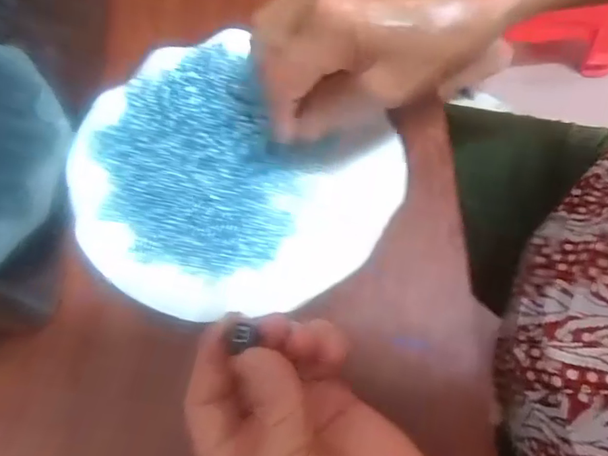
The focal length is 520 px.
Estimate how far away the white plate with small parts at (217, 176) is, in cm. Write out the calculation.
Edges: (67, 174), (407, 174)
Physical size ≈ 19.5 cm
Apparent size = 407 - 67 = 340 px
Depth = focal length * physical size / apparent size = 520 * 19.5 / 340 = 29.8 cm
